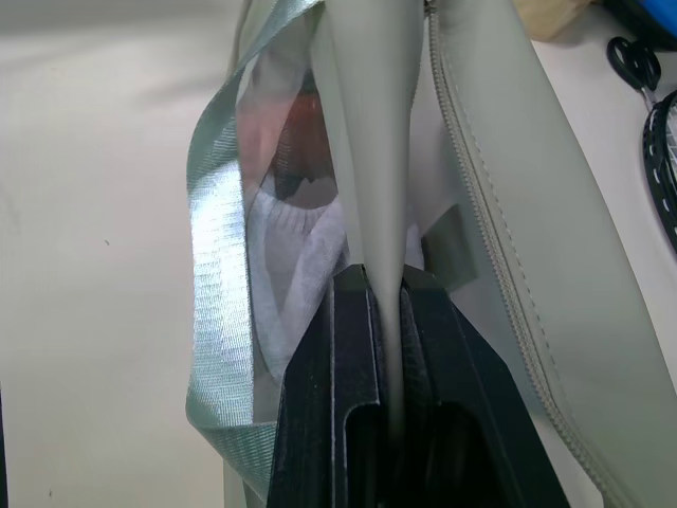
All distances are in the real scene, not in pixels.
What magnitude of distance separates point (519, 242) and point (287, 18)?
78 millimetres

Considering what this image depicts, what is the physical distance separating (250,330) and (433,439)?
7.3cm

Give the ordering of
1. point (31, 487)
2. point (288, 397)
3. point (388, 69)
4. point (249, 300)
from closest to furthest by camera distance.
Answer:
point (288, 397), point (388, 69), point (249, 300), point (31, 487)

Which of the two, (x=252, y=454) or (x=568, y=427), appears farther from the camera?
(x=252, y=454)

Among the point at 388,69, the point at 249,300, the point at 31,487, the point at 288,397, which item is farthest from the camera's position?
the point at 31,487

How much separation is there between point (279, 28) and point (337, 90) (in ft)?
0.101

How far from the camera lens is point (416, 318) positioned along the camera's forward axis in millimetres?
69

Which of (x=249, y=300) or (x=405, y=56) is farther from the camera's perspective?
(x=249, y=300)

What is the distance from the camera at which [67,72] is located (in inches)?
10.53

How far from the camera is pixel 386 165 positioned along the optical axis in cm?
8.1

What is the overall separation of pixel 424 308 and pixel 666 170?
0.407 metres

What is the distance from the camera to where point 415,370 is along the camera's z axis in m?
0.064

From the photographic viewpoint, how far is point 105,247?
0.754 feet

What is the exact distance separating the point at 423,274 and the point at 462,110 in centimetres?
4.3

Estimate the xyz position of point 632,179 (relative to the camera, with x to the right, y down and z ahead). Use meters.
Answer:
(0.266, -0.066, 0.366)

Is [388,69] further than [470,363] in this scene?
Yes

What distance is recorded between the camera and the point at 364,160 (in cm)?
8.3

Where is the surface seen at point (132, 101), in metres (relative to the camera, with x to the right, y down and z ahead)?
(-0.131, -0.100, 0.270)

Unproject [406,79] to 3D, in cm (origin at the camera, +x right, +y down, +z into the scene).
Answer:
(1.6, -3.7, 8.9)

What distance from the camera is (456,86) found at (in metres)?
0.097

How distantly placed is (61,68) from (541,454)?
32.9 cm

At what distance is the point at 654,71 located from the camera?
1.326 feet

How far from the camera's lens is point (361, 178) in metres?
0.084
